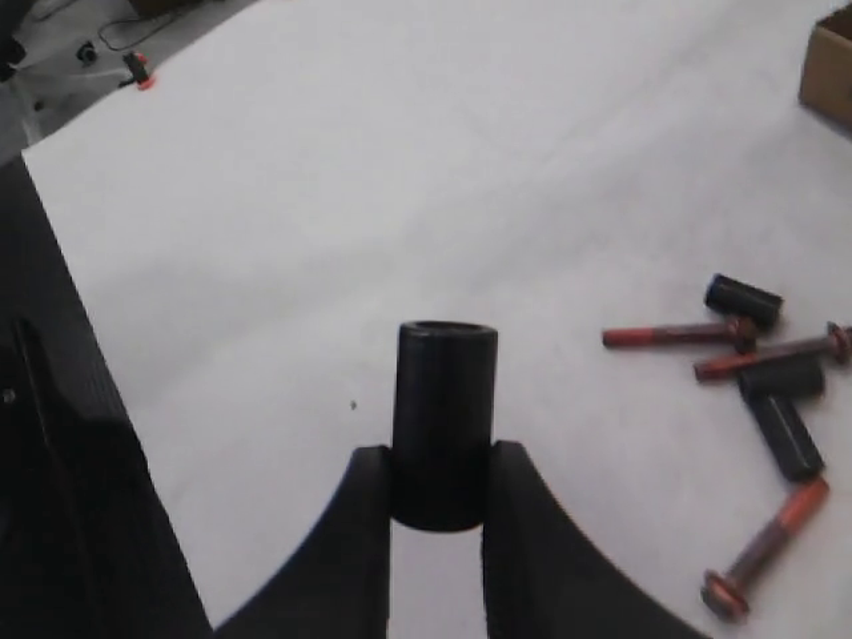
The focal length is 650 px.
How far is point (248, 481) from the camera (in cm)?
37.2
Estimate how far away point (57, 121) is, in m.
2.114
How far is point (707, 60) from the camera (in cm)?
46.2
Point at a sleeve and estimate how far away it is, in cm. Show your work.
Position in the image: (446, 386)
Edge pixels: (393, 423), (492, 430)
Span in the image = √((492 - 393)² + (430 - 423)²) = 99 px
True span ≈ 1.7 cm
Depth = focal length × true span / span in the image = 650 × 1.7 / 99 = 11.2 cm
